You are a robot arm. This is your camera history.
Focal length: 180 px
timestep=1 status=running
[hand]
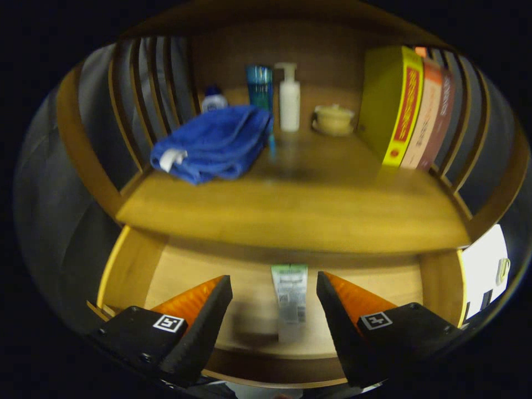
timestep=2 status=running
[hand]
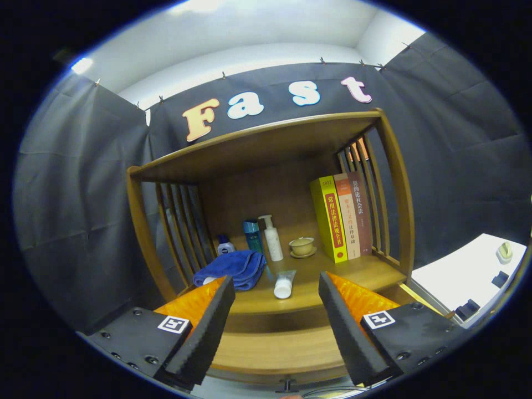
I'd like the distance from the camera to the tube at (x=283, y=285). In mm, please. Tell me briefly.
I'd estimate 350 millimeters.
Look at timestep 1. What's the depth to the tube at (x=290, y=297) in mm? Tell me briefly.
The camera is 228 millimeters from the tube at (x=290, y=297).
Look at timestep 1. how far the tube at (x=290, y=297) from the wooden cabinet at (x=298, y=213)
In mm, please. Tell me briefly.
The distance is about 145 millimeters.
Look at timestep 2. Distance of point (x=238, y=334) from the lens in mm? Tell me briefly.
Looks like 373 millimeters.
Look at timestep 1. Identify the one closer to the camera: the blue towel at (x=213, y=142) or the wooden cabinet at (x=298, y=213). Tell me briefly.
Pretty sure it's the wooden cabinet.
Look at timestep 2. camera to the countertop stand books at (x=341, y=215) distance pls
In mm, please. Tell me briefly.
It's 450 millimeters away.
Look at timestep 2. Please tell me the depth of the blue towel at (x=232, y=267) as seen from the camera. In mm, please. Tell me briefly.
Estimated at 445 millimeters.
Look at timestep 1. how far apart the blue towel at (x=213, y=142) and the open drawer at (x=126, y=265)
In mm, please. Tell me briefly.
Estimated: 262 millimeters.
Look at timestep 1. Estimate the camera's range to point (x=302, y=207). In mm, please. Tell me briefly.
Its depth is about 221 millimeters.
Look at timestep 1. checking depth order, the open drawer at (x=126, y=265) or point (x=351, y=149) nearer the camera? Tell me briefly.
Looks like the open drawer at (x=126, y=265).
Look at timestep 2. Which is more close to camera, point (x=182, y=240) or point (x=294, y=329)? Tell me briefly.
It's point (x=294, y=329).
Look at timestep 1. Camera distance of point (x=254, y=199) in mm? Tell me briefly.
Depth: 237 millimeters.
